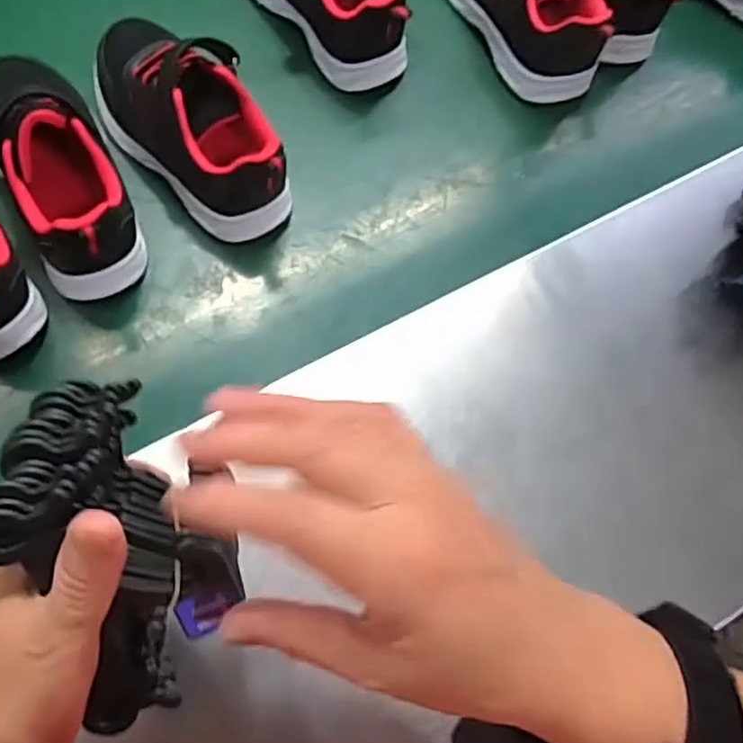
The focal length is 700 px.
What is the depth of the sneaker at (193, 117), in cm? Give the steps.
Edge pixels: (133, 18), (248, 243)
Physical span across the view: about 17.7 cm
Apparent span = sqrt((248 - 133)^2 + (243 - 18)^2) = 253 px
Depth = focal length * physical span / apparent span = 700 * 17.7 / 253 = 49.0 cm
